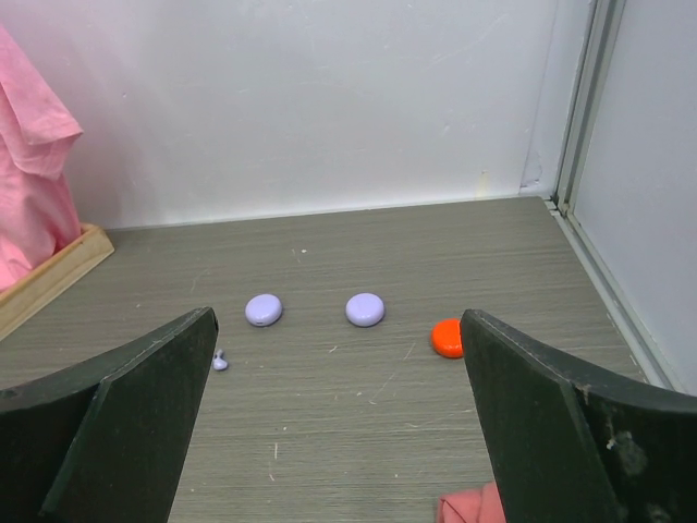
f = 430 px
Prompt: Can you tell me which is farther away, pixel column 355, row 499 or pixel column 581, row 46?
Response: Pixel column 581, row 46.

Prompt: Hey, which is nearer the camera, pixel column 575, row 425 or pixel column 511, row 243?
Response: Pixel column 575, row 425.

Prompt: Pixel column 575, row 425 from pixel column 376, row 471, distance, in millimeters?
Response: Around 364 millimetres.

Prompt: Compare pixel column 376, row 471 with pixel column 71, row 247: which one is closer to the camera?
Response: Pixel column 376, row 471.

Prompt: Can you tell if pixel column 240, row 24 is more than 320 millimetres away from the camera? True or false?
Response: True.

